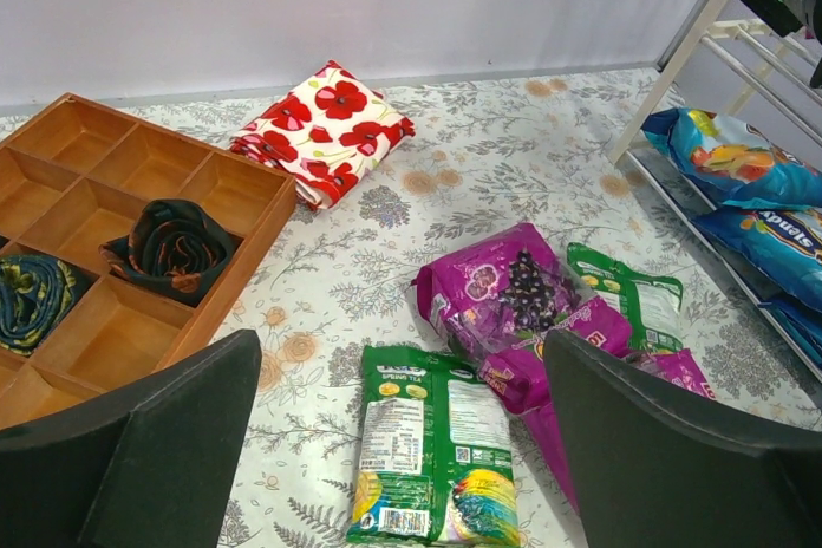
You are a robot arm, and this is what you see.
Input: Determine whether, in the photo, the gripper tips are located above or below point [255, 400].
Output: The gripper tips appear above point [255, 400] in the photo.
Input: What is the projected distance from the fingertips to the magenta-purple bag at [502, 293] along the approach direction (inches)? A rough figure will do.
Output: About 8 inches along the axis.
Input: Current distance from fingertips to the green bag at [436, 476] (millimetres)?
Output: 272 millimetres.
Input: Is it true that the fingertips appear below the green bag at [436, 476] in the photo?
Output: No.
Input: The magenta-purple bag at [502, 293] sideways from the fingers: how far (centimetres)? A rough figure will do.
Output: From here, 8 centimetres right.
